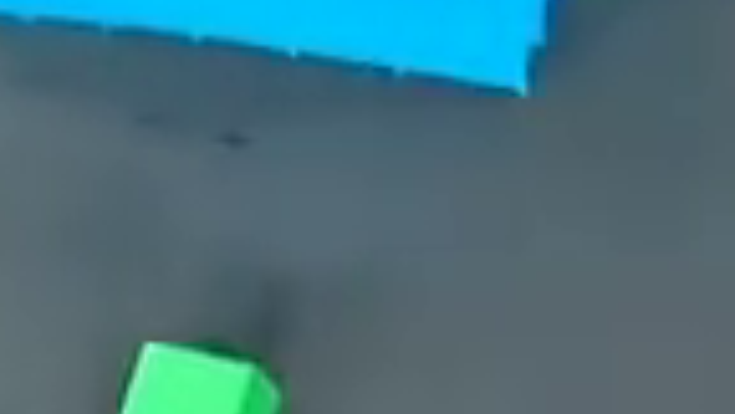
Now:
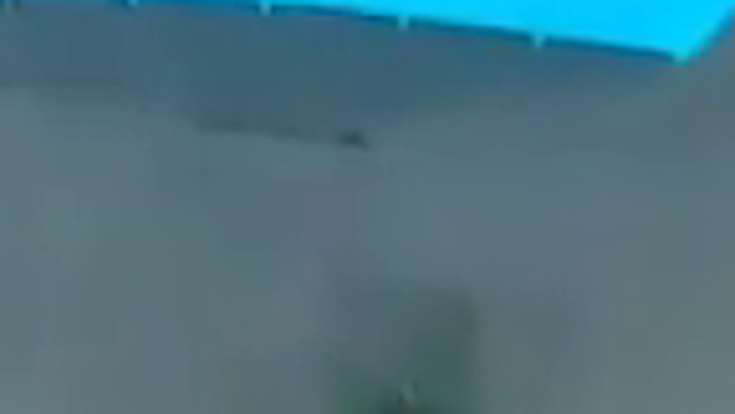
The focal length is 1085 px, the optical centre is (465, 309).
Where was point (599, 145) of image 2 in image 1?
[431, 159]
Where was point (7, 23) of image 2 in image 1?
[18, 37]
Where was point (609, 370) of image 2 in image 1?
[397, 346]
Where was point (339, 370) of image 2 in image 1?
[177, 313]
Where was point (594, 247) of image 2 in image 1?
[407, 241]
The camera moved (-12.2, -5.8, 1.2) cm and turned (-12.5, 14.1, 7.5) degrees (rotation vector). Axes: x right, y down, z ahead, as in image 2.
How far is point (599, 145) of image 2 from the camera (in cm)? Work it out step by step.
Same point in image 1: (431, 159)
Lens distortion: small
Corrected for the turn = (431, 159) rotated by (12.5, -14.1, -7.5) degrees = (107, -82)
Shift in x = 107 - 599 = -492 px
Pixels from centre = 107 - 465 = -358 px
Depth = (focal length * move right - pixels from centre * move ahead) / shift = (1085 * (-12.2) - (-358) * 1.2) / (-492) = (-13237 - (-429.6)) / (-492) = -12807.4 / (-492) = 26.0 cm
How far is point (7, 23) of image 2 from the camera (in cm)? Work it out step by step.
Same point in image 1: (18, 37)
Lens distortion: too large to triangulate
Estimated depth ~ 24.7 cm
